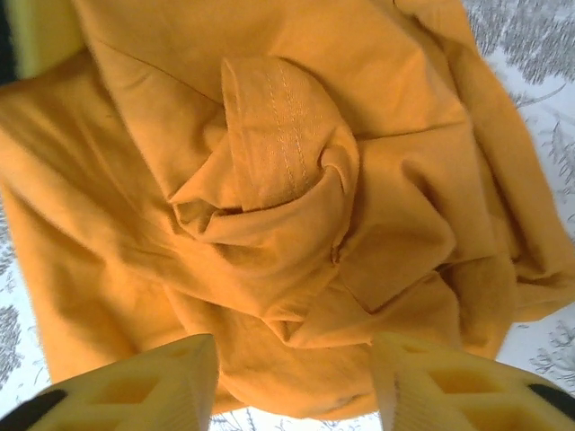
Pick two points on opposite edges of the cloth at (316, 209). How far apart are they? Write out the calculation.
True size ≈ 30.8 cm
Endpoints: (5, 209), (553, 209)
Size in the image = 553 − 5 = 548 px
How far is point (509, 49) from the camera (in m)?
0.249
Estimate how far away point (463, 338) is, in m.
0.191
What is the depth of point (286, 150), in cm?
14.3
